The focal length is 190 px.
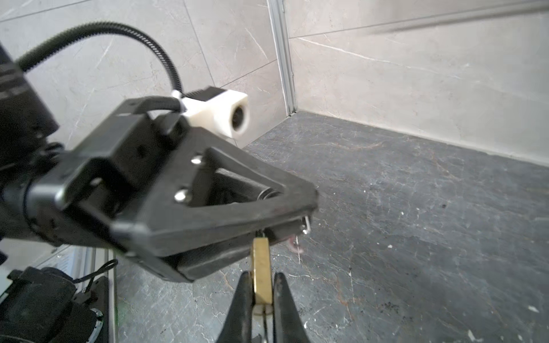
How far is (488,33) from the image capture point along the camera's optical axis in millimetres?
331

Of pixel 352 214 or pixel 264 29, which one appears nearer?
pixel 352 214

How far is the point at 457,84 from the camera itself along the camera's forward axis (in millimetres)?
389

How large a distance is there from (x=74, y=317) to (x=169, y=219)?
0.386 metres

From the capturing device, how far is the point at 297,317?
6.5cm

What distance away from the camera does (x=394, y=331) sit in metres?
0.230

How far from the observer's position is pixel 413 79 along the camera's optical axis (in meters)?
0.443

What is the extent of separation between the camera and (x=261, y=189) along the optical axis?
0.354ft

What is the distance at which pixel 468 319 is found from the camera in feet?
0.727

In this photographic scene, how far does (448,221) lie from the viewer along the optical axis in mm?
304

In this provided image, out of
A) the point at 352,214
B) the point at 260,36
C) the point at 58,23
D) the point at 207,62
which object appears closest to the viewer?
the point at 352,214

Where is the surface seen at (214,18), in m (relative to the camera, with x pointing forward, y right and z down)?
(0.550, -0.136, -0.411)

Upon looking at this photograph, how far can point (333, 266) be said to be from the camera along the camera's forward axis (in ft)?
0.992

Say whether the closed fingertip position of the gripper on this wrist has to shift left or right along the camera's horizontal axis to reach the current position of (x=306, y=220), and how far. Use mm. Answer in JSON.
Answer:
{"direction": "right", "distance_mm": 27}

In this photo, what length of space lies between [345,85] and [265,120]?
313 mm

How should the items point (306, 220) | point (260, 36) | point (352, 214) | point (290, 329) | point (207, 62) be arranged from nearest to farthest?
point (290, 329), point (306, 220), point (352, 214), point (207, 62), point (260, 36)

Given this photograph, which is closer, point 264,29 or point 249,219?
point 249,219

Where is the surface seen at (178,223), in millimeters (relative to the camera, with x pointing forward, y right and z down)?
(78, -34, 20)

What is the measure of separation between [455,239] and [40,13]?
0.815 meters

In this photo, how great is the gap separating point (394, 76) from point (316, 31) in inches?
10.39

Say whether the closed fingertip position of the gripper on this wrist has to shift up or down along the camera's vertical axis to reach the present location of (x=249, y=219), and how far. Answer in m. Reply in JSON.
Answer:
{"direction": "up", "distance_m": 0.031}

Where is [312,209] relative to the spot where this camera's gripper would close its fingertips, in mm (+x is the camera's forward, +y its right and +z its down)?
(3, 26, -32)

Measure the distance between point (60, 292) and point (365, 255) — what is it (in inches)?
17.88

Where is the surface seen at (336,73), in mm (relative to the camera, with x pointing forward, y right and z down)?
(590, 227, -285)

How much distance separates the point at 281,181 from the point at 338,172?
0.385 m

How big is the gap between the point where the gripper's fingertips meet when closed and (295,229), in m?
0.033

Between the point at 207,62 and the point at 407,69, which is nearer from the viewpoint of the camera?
the point at 407,69
